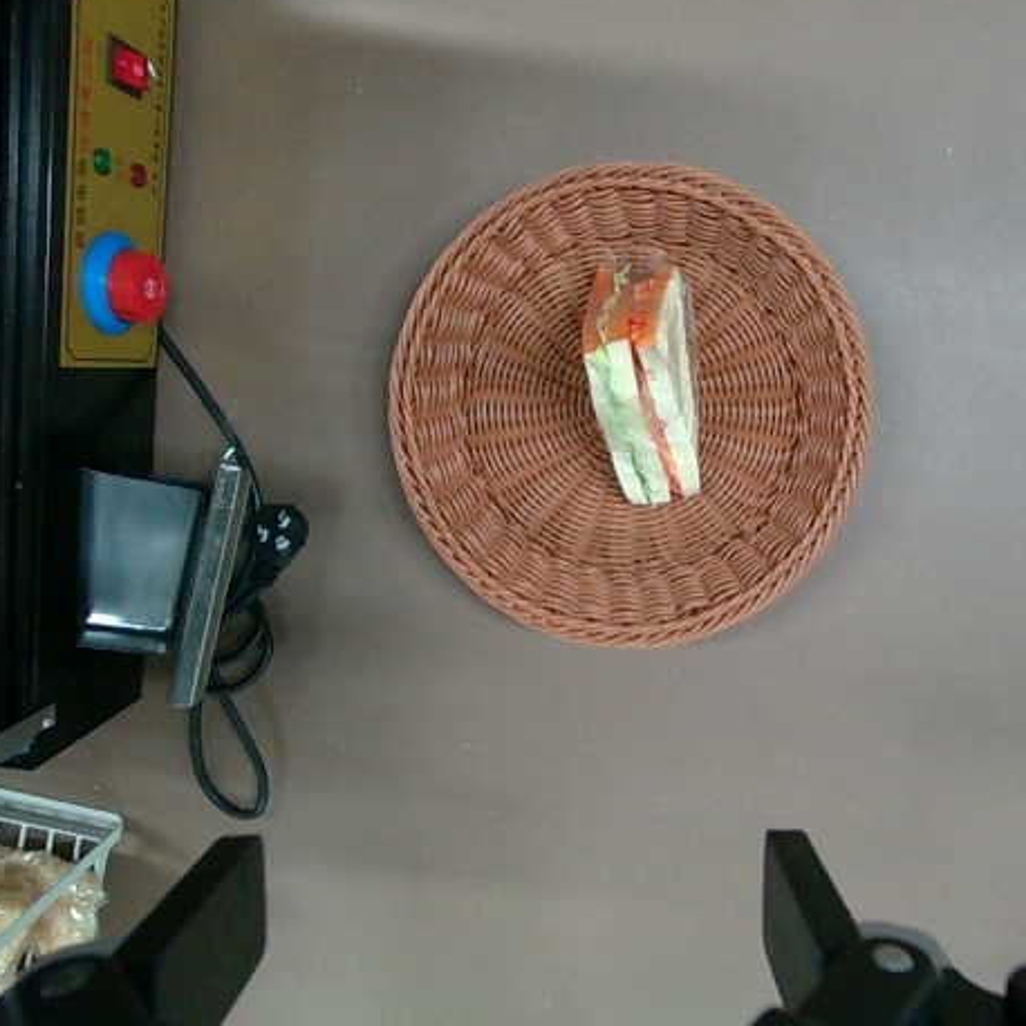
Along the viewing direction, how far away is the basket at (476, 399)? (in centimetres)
55.9 cm
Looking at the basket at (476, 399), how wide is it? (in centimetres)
29.0 cm
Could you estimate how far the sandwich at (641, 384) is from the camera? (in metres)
0.457 m
